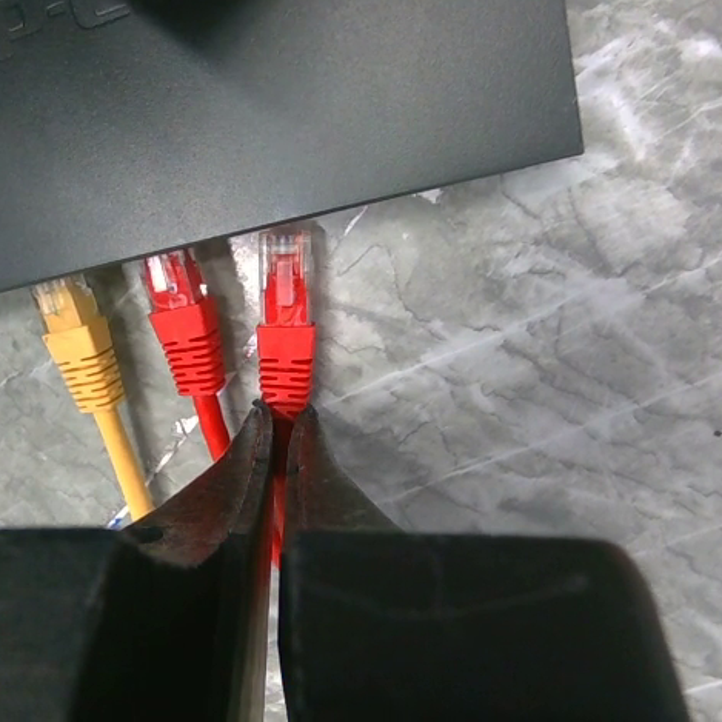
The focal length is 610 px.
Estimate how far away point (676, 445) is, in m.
0.135
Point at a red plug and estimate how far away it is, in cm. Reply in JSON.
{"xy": [182, 313], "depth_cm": 13.5}
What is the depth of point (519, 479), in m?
0.145
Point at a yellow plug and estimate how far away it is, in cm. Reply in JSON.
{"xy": [76, 337], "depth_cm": 14.3}
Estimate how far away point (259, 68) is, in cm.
11.0
